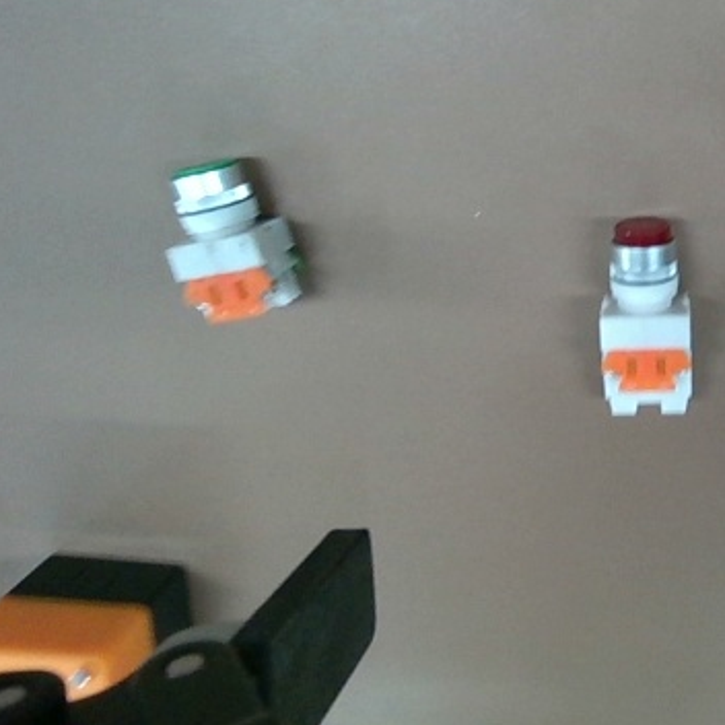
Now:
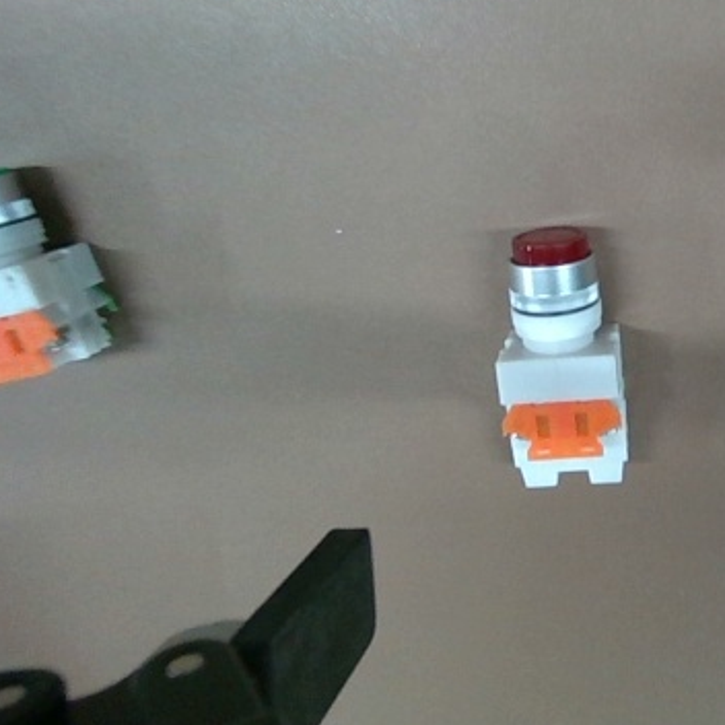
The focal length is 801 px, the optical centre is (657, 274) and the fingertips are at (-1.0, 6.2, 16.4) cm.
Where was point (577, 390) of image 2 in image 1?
[658, 341]
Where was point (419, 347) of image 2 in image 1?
[534, 302]
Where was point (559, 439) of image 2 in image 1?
[642, 377]
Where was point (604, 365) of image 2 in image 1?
[679, 324]
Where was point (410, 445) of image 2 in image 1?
[522, 380]
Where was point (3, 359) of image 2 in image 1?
[231, 302]
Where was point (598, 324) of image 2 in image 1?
[675, 292]
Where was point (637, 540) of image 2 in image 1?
[694, 459]
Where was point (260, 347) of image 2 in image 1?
[411, 300]
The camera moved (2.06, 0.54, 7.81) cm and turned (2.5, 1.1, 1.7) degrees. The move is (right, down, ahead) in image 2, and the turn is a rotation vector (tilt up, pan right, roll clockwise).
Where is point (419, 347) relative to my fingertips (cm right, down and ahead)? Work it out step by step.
Match in image 1: (534, 302)
Lens distortion: small
Without the rotation = (534, 302) rotated by (-2.5, -1.1, -1.7) degrees = (519, 341)
Parallax in x = 519 − 419 = 100 px
Pixels from centre = 519 − 657 = -138 px
Depth = (focal length × move right − pixels from centre × move ahead) / parallax = (801 × 2.06 − (-138) × 7.81) / 100 = (1650.06 − (-1077.78)) / 100 = 2727.84 / 100 = 27.3 cm
Right of the camera = (x − centre x) × depth / focal length = (419 − 657) × 27.3 / 801 = -8.1 cm
Down from the camera = (y − centre y) × depth / focal length = (347 − 274) × 27.3 / 801 = 2.5 cm
From the fingertips = (right, down, depth) − fingertips = (-8.1, 2.5, 27.3) − (-1.0, 6.2, 16.4) = (-7.1, -3.7, 10.9) cm
Would the fingertips close on that exact spot? no
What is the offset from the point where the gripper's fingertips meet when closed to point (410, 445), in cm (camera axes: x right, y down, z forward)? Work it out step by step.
Match in image 1: (522, 380)
Lens distortion: small
Without the rotation = (522, 380) rotated by (-2.5, -1.1, -1.7) degrees = (509, 420)
Parallax in x = 509 − 410 = 99 px
Pixels from centre = 509 − 657 = -148 px
Depth = (focal length × move right − pixels from centre × move ahead) / parallax = (801 × 2.06 − (-148) × 7.81) / 99 = (1650.06 − (-1155.88)) / 99 = 2805.94 / 99 = 28.3 cm
Right of the camera = (x − centre x) × depth / focal length = (410 − 657) × 28.3 / 801 = -8.7 cm
Down from the camera = (y − centre y) × depth / focal length = (445 − 274) × 28.3 / 801 = 6.0 cm
From the fingertips = (right, down, depth) − fingertips = (-8.7, 6.0, 28.3) − (-1.0, 6.2, 16.4) = (-7.7, -0.2, 11.9) cm
Would the fingertips close on that exact spot? no
